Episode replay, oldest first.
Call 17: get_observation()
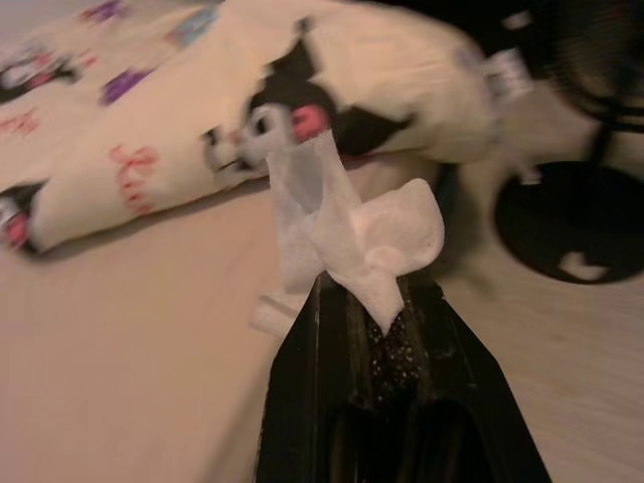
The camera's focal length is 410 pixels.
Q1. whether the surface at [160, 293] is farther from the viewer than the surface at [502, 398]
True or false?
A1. true

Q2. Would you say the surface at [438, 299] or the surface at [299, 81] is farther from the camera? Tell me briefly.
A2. The surface at [299, 81] is the more distant one.

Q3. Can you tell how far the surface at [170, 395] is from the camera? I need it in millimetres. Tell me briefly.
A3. Somewhere near 363 millimeters.

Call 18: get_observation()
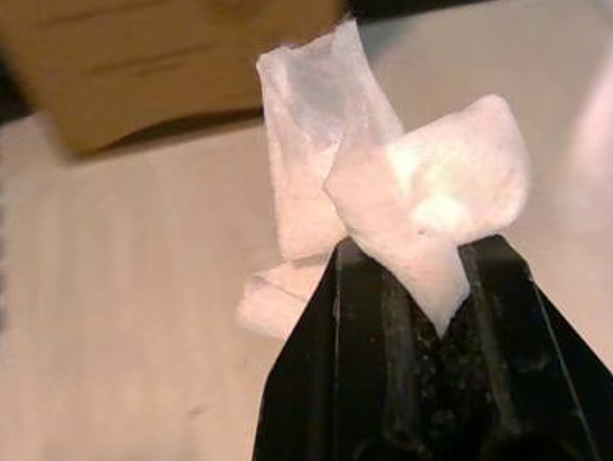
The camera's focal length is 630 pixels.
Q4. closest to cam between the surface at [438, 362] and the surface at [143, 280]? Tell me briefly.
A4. That's the surface at [438, 362].

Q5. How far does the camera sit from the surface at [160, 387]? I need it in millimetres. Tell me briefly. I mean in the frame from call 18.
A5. Depth: 792 millimeters.

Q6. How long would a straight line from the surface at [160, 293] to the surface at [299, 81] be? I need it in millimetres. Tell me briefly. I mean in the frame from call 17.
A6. It's about 275 millimeters.

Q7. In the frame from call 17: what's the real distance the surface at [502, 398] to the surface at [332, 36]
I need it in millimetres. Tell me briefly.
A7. I'd say 484 millimeters.

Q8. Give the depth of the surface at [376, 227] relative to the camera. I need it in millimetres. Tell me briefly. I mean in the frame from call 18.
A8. Estimated at 76 millimeters.

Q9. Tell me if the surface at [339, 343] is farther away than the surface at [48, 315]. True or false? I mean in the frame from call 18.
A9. false

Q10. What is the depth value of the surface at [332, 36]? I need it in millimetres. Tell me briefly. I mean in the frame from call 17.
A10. 469 millimeters or so.

